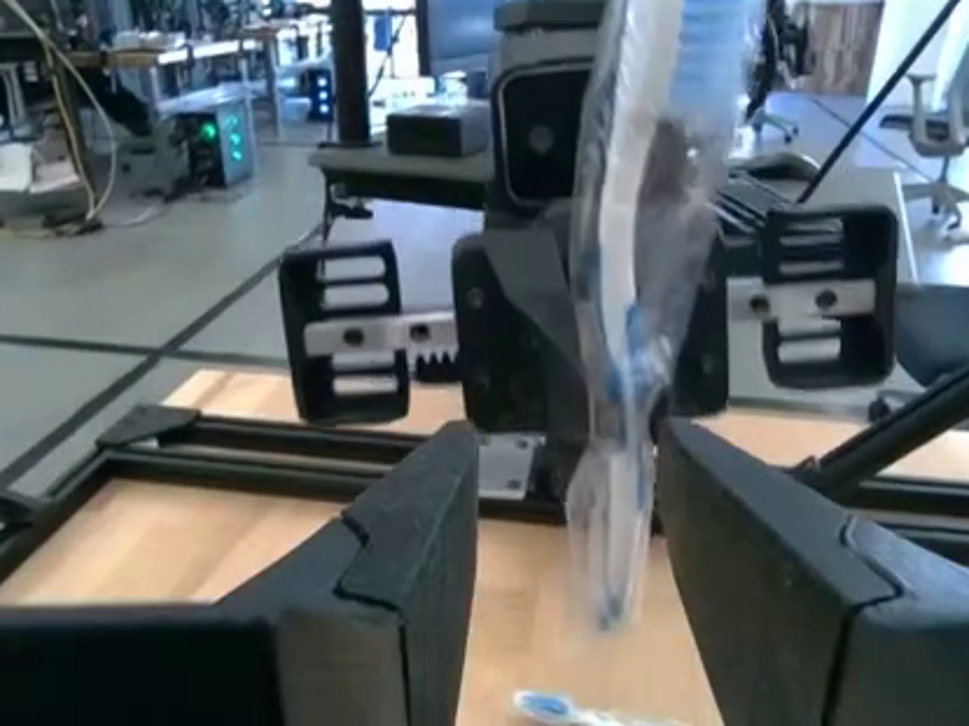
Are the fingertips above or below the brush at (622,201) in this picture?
below
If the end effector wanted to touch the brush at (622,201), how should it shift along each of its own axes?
right 11 millimeters, up 30 millimeters, forward 26 millimeters
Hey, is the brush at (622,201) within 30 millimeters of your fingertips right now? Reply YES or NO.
NO
